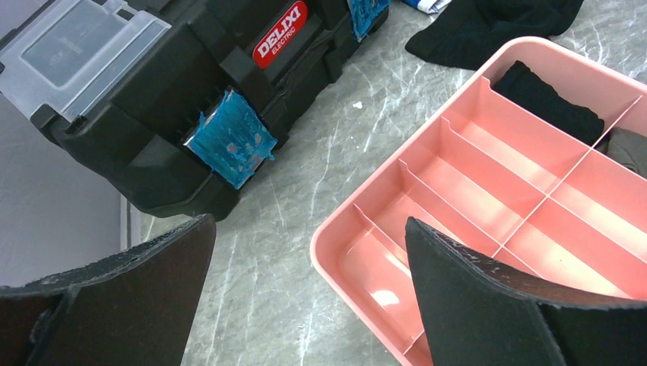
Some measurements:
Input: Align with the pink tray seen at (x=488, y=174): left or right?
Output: right
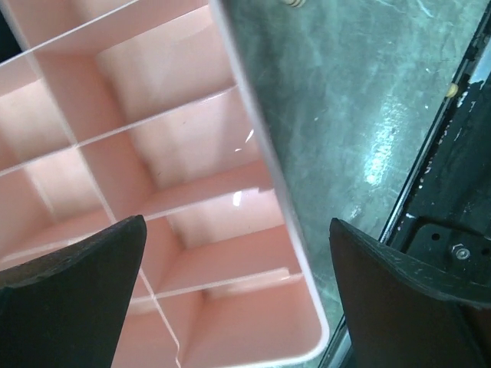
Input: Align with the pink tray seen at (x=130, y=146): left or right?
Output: left
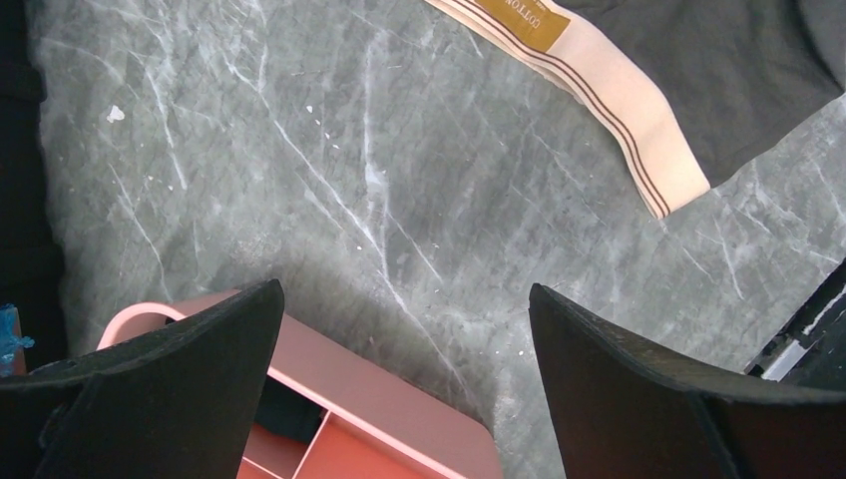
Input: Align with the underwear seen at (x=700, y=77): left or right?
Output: right
